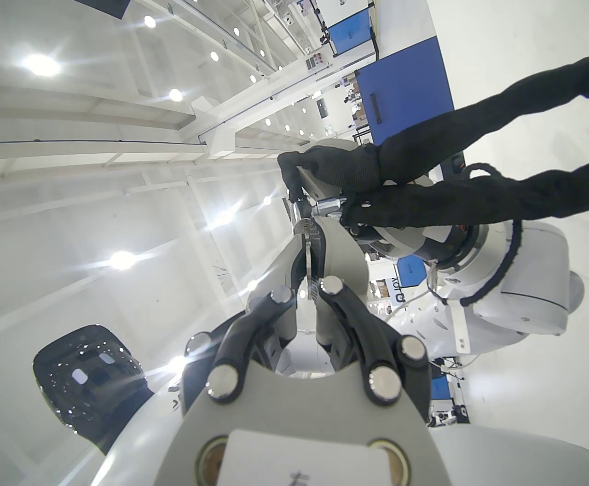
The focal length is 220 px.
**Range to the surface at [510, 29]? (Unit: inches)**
Estimated at 10.3 inches.

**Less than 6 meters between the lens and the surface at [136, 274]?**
yes

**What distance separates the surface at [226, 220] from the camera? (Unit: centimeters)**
It's about 476.9 centimeters away.

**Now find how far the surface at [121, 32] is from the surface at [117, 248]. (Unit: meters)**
Close to 3.265 meters.

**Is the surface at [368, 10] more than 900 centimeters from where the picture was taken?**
no

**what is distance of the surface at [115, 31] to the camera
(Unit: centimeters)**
Its depth is about 296.4 centimeters.

